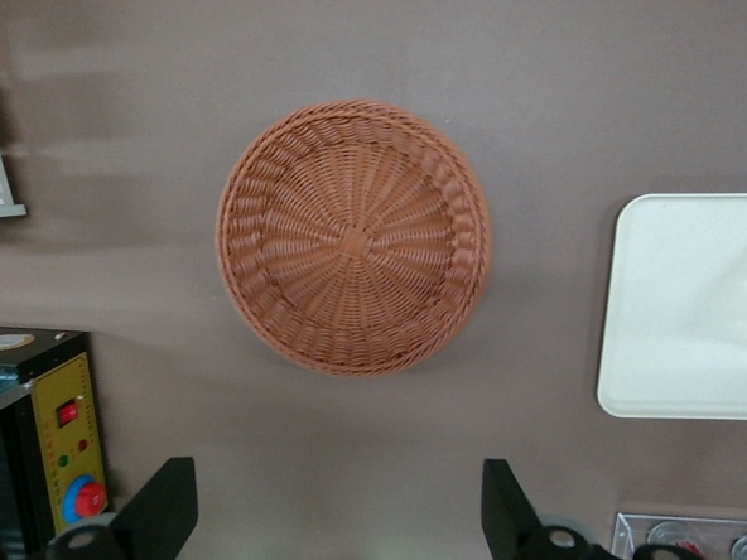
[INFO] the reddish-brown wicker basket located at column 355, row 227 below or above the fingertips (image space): above
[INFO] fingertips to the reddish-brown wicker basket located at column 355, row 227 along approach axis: 0.407 metres
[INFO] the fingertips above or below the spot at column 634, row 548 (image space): above
